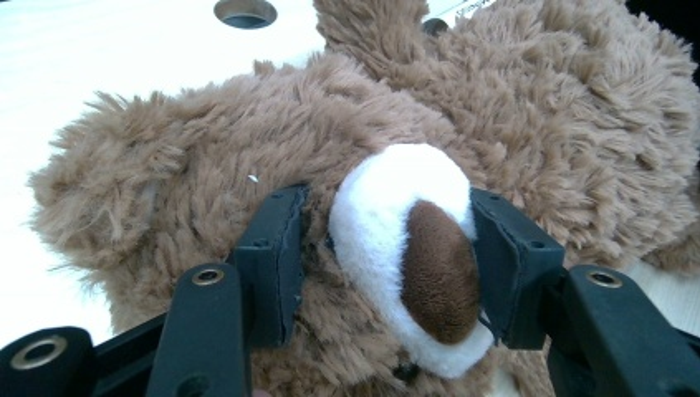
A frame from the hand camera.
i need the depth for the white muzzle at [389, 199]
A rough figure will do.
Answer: 0.09 metres
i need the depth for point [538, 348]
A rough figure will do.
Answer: 0.08 metres
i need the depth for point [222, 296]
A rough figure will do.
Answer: 0.06 metres
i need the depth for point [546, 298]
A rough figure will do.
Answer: 0.07 metres
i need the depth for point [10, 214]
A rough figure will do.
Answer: 0.17 metres
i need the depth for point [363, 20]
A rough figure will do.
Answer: 0.16 metres
